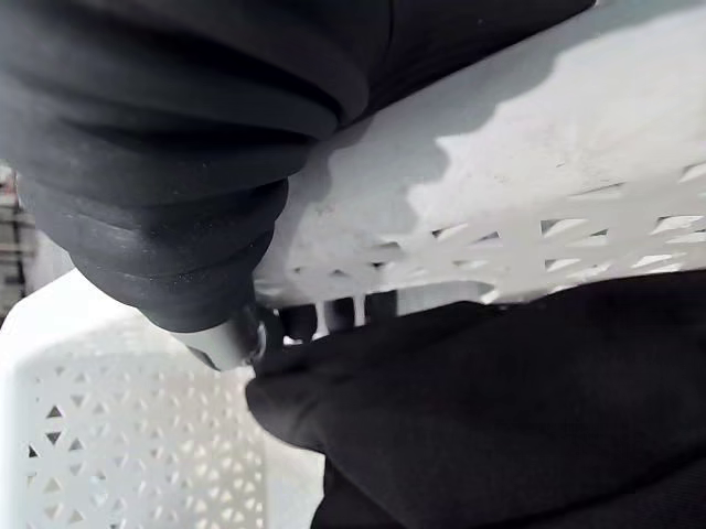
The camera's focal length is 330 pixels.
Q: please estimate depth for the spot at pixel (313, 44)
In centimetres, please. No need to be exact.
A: 4
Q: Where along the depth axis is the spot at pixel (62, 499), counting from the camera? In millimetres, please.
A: 139
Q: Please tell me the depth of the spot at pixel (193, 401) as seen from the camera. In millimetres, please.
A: 205
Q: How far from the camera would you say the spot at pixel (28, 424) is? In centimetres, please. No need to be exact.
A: 14
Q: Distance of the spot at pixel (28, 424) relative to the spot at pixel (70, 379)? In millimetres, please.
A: 22
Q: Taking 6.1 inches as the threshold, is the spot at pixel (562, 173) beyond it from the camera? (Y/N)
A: N
